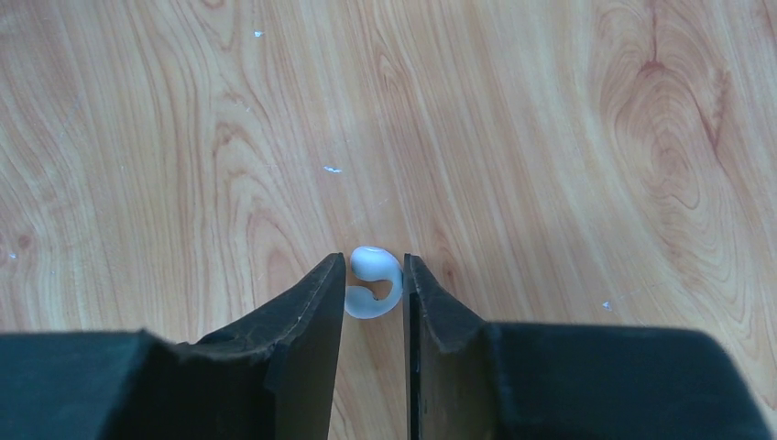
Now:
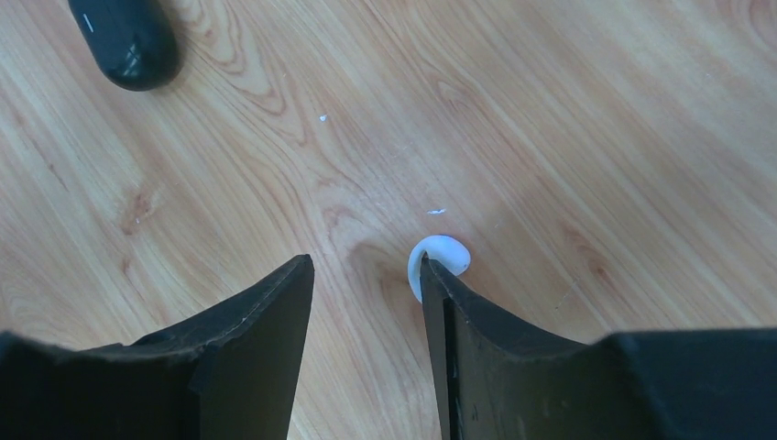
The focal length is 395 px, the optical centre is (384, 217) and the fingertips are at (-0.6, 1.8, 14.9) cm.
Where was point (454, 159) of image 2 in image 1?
[366, 129]
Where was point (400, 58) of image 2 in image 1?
[357, 16]
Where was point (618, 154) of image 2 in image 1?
[499, 185]
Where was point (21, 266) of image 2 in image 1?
out of view
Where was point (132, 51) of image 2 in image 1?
out of view
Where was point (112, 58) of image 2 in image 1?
out of view
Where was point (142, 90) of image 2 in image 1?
out of view
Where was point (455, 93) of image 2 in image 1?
[392, 72]
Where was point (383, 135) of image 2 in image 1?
[311, 79]
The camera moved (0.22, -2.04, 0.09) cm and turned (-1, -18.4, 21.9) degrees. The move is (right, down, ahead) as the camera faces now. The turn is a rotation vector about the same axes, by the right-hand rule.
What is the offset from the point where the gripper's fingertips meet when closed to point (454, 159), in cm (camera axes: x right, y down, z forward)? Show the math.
In image 1: (366, 129)
Lens distortion: small
With the camera's turn undone = (366, 129) rotated by (1, 18.4, -21.9) degrees = (458, 109)
Disparity in y = 109 - 159 = -50 px
Pixels from centre = 109 - 217 = -108 px
Depth = (focal length * move down - pixels from centre * move ahead) / disparity = (395 * (-2.04) - (-108) * 0.09) / (-50) = (-805.8 - (-9.72)) / (-50) = -796.08 / (-50) = 15.9 cm
Right of the camera = (x - centre x) * depth / focal length = (454 - 384) * 15.9 / 395 = 2.8 cm
Down from the camera = (y - centre y) * depth / focal length = (159 - 217) * 15.9 / 395 = -2.3 cm
Offset = (right, down, depth) - fingertips = (2.8, -2.3, 15.9) - (-0.6, 1.8, 14.9) = (3.4, -4.1, 1.0) cm
Between the fingers? no
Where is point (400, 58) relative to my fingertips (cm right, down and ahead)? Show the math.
In image 1: (357, 16)
Lens distortion: small
With the camera's turn undone = (357, 16) rotated by (1, 18.4, -21.9) degrees = (407, 8)
Disparity in y = 8 - 58 = -50 px
Pixels from centre = 8 - 217 = -209 px
Depth = (focal length * move down - pixels from centre * move ahead) / disparity = (395 * (-2.04) - (-209) * 0.09) / (-50) = (-805.8 - (-18.81)) / (-50) = -786.99 / (-50) = 15.7 cm
Right of the camera = (x - centre x) * depth / focal length = (400 - 384) * 15.7 / 395 = 0.6 cm
Down from the camera = (y - centre y) * depth / focal length = (58 - 217) * 15.7 / 395 = -6.3 cm
Offset = (right, down, depth) - fingertips = (0.6, -6.3, 15.7) - (-0.6, 1.8, 14.9) = (1.2, -8.1, 0.8) cm
Between the fingers? no
